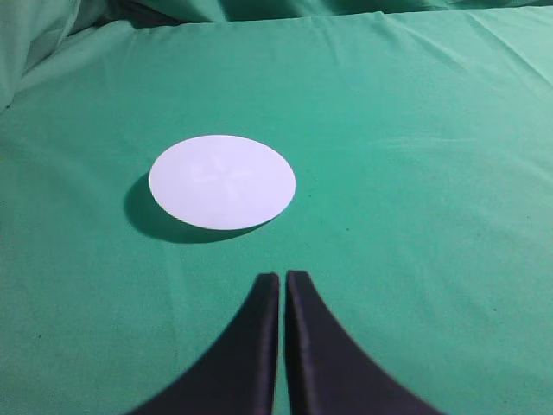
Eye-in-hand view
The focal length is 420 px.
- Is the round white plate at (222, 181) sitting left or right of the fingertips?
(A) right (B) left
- B
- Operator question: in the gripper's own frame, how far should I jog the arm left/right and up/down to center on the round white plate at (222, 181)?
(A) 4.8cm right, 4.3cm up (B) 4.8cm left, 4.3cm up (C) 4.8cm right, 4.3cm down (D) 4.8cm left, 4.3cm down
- D
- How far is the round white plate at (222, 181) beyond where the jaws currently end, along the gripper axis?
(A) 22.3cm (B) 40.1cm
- A
